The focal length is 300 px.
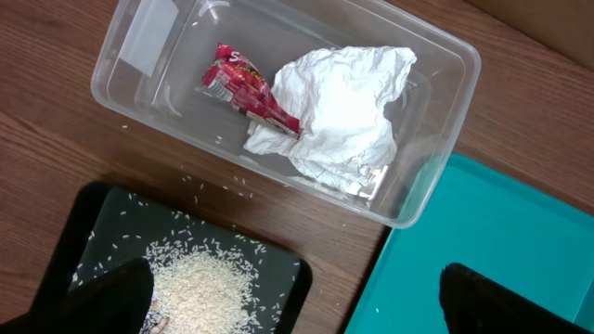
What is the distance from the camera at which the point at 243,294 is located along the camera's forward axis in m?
0.370

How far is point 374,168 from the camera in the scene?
365 millimetres

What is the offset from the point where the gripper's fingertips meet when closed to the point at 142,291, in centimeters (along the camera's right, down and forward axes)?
(-4.6, 0.4, -0.6)

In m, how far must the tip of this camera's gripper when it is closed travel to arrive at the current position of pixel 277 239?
0.286

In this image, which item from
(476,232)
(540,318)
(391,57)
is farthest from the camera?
(476,232)

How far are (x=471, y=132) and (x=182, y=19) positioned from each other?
1.254ft

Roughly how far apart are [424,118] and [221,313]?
345 millimetres

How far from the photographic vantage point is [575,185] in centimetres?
40.5

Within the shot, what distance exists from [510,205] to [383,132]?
202 mm

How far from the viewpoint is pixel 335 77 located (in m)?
0.329

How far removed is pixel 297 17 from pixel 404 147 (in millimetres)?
204

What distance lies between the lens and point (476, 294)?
7.7 cm

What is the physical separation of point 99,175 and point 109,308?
34.2 cm

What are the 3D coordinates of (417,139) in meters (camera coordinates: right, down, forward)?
(0.146, -0.034, 0.371)

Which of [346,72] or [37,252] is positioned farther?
[37,252]

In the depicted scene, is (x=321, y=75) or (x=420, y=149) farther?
(x=420, y=149)

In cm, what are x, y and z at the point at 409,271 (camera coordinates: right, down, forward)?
(14.2, 13.3, 38.6)

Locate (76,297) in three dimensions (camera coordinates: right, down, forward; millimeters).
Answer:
(-49, 29, 66)

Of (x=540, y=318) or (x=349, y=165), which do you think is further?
(x=349, y=165)

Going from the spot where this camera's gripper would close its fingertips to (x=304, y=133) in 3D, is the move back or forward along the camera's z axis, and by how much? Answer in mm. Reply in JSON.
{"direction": "forward", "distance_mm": 242}

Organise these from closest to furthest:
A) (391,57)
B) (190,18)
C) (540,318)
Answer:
(540,318) → (391,57) → (190,18)

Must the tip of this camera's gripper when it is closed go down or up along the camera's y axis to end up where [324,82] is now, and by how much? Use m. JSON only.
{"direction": "up", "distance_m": 0.127}

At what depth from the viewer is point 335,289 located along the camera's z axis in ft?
1.252

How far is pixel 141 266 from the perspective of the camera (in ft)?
0.294

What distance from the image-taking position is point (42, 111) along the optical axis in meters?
0.351

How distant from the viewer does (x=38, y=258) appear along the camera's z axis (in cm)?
35.4

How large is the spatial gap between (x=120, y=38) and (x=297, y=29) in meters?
0.193
